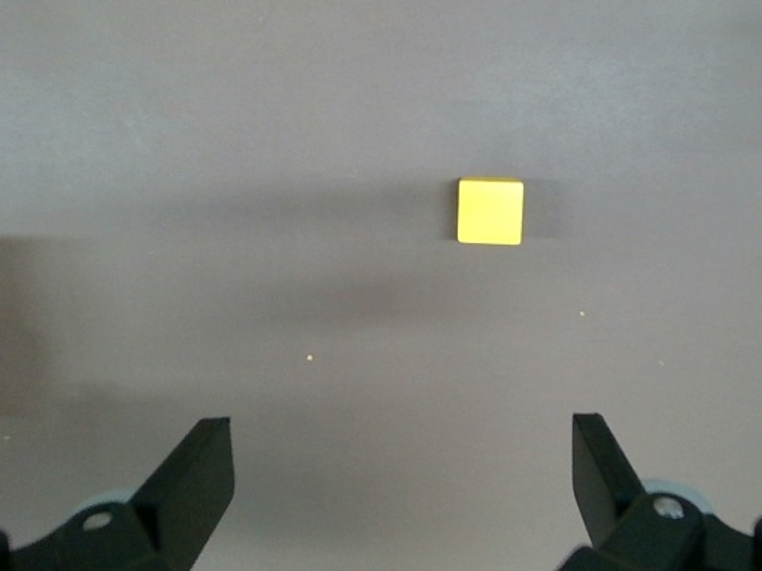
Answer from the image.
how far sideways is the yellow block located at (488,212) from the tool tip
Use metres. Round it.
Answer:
right: 0.05 metres
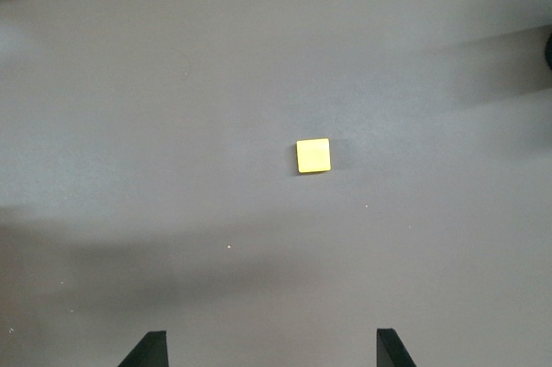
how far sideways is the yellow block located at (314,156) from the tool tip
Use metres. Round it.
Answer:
right: 0.04 metres
